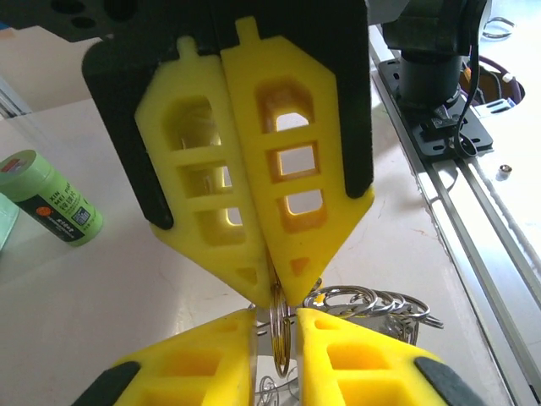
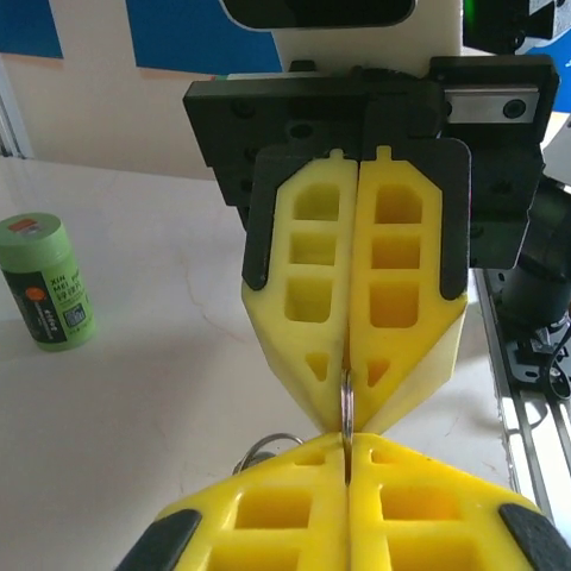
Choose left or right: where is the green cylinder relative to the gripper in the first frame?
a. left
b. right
a
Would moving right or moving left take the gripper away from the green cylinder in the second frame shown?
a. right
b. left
a
